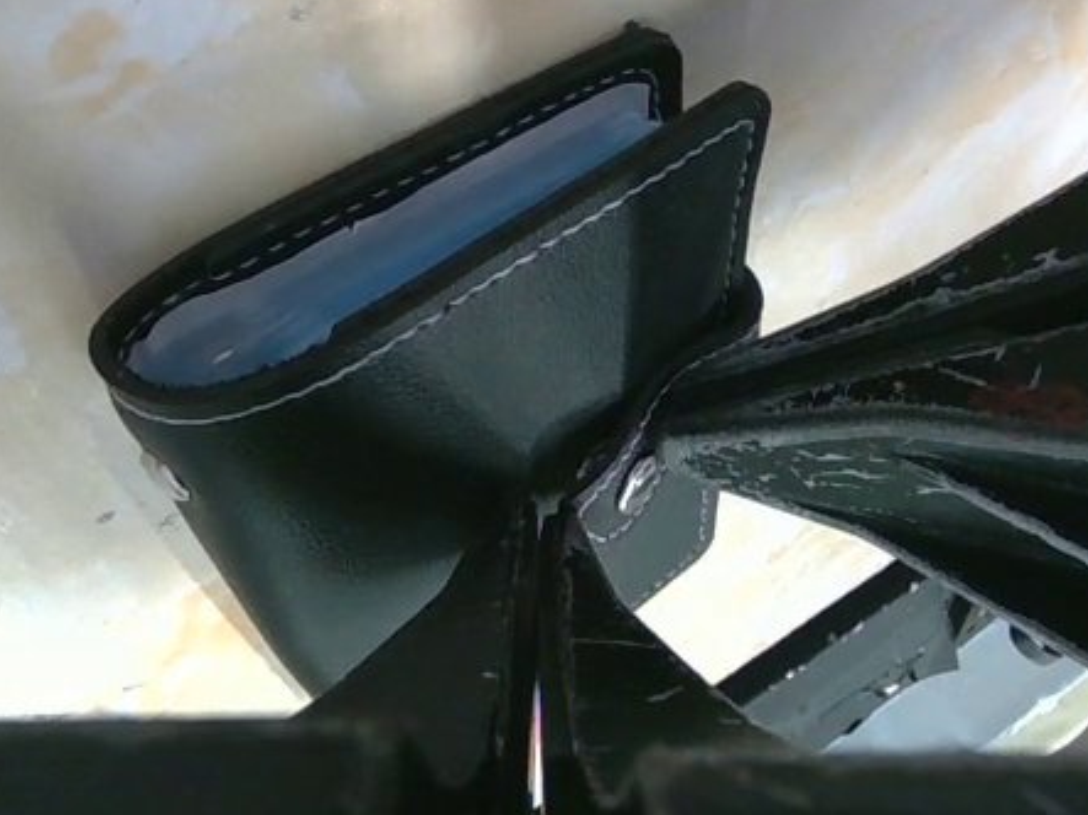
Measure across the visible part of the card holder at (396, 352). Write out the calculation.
Real size: about 7.6 cm
Opposite edges: (194, 532), (742, 260)
Size in the image = sqrt((742 - 194)^2 + (532 - 260)^2) = 612 px
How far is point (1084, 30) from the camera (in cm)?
17.5
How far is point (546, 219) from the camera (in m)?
0.12
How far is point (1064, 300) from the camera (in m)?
0.10
